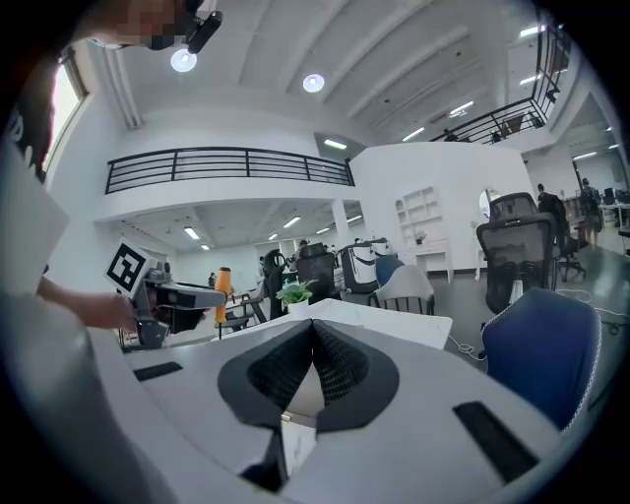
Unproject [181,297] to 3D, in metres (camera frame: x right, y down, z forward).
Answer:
(-0.192, 0.070, 0.165)

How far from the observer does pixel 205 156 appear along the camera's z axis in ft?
7.74

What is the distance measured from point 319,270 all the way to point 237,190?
6.994 feet

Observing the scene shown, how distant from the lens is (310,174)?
363.8cm

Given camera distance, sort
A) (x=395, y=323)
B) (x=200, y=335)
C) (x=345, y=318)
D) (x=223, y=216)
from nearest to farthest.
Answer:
(x=395, y=323) → (x=345, y=318) → (x=200, y=335) → (x=223, y=216)

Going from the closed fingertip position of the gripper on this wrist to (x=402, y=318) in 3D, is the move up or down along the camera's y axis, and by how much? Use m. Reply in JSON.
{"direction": "down", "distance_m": 0.215}

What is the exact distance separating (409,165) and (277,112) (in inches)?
148.33

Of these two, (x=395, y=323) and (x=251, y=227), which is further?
(x=251, y=227)

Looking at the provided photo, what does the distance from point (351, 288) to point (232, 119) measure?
5.00 meters

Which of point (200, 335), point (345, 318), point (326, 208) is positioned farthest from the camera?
point (326, 208)

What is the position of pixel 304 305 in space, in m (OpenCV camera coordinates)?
(-0.054, 0.274, 0.691)

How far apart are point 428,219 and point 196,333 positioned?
18.775 feet

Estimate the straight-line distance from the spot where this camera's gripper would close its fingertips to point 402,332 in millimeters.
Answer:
480

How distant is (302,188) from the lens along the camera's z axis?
3221 mm

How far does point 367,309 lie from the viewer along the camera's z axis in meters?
0.66

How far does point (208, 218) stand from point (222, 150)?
69.40 inches

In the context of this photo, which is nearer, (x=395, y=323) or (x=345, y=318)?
(x=395, y=323)

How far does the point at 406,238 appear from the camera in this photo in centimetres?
312.5

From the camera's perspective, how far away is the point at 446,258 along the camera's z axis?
2.26 m

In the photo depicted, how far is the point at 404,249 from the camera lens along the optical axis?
10.377 ft

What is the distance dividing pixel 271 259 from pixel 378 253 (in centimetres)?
269.7

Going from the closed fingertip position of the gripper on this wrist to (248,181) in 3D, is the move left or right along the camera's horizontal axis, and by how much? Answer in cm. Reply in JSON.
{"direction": "left", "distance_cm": 129.7}

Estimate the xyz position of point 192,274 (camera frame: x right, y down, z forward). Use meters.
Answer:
(-5.139, 1.050, 5.123)

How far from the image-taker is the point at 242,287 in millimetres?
6142

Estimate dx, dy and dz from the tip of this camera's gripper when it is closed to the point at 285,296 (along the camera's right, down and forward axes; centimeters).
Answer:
(-13.8, 18.0, 59.1)

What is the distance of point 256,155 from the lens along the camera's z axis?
9.626 ft

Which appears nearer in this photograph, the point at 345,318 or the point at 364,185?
the point at 345,318
